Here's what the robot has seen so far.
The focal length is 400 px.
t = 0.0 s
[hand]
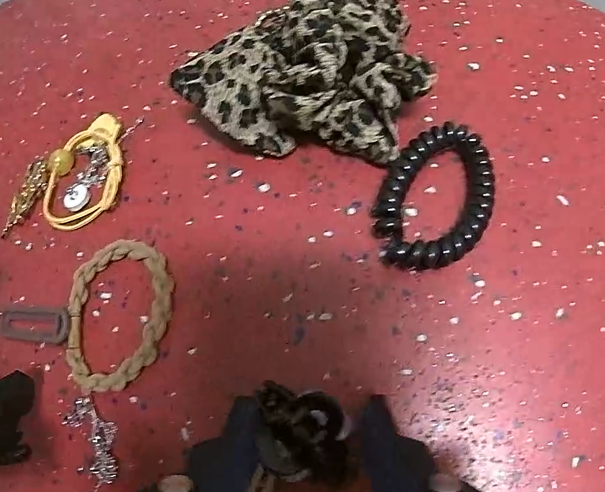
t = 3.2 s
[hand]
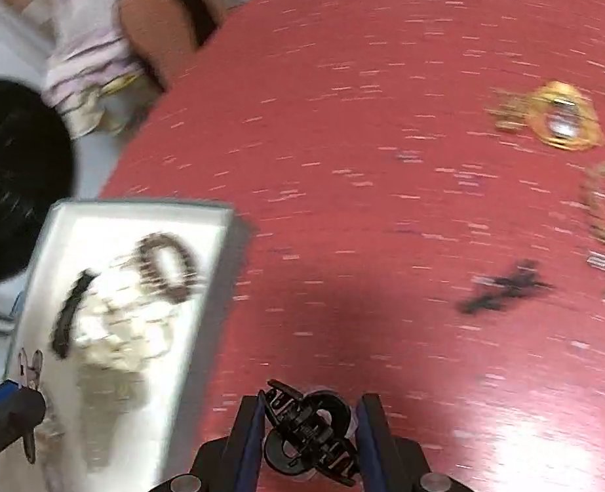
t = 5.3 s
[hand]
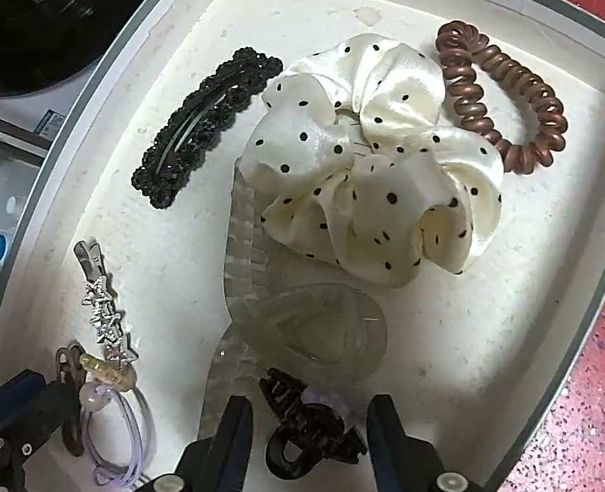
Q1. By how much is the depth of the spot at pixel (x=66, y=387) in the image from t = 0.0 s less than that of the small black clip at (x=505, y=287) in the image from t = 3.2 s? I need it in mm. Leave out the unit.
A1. 72

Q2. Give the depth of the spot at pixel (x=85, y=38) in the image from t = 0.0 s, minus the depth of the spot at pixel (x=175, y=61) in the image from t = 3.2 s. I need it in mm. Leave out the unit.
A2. -352

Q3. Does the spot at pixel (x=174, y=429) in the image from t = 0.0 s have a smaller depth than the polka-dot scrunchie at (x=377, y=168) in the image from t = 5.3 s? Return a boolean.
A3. false

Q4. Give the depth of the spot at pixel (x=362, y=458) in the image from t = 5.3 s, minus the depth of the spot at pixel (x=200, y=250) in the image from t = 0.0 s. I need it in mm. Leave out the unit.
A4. -28

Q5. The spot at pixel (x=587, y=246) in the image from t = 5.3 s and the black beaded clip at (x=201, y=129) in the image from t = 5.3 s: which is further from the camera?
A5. black beaded clip at (x=201, y=129) in the image from t = 5.3 s

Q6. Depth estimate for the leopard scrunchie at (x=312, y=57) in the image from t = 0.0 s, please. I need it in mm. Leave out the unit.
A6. 137

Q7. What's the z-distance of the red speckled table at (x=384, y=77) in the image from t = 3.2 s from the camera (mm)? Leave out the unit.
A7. 306

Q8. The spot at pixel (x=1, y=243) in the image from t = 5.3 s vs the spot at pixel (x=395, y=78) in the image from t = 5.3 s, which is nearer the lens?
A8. spot at pixel (x=395, y=78) in the image from t = 5.3 s

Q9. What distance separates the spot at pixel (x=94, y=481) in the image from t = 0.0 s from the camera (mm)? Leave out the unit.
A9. 124

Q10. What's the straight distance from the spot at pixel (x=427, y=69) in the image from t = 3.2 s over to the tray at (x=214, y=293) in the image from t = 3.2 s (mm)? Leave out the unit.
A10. 237

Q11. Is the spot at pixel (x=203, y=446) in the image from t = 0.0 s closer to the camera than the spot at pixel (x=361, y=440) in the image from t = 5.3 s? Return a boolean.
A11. true

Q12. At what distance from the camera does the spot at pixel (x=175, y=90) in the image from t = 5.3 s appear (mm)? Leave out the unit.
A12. 181

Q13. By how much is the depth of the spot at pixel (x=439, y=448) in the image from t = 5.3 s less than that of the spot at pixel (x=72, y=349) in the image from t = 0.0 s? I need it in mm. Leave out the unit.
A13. 21

